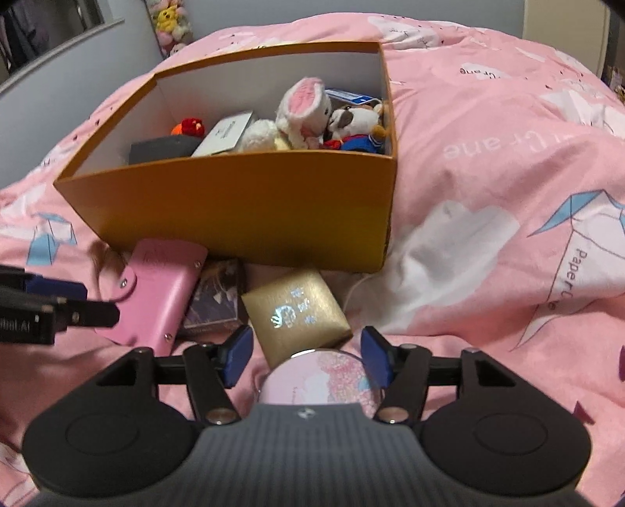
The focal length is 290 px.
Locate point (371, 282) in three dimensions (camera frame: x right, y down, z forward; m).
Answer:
(0.049, 0.016, 0.227)

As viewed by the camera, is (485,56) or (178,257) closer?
(178,257)

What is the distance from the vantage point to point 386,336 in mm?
186

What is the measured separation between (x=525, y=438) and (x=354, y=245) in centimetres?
17.5

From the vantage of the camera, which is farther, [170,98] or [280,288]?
[170,98]

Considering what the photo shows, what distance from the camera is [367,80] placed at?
0.922 ft

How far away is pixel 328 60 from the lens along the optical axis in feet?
0.89

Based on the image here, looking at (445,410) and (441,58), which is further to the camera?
(441,58)

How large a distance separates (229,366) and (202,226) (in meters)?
0.14

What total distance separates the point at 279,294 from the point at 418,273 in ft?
0.34

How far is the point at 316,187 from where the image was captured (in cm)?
16.3

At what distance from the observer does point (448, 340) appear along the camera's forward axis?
0.16 meters

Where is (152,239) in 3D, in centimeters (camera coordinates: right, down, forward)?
(-14.5, -2.1, 24.3)

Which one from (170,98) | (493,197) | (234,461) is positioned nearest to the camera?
(234,461)

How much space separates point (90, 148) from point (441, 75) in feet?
1.96

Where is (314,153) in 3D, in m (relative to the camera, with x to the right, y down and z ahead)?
(0.003, -0.056, 0.143)

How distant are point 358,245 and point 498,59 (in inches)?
31.47

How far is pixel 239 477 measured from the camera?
1.43 inches

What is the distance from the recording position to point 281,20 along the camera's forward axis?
1.50m

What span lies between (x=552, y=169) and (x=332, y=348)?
195mm

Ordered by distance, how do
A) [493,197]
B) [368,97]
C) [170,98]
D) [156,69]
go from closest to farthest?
[493,197]
[368,97]
[170,98]
[156,69]

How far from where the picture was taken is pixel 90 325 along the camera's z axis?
143 mm

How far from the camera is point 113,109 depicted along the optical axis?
508 millimetres
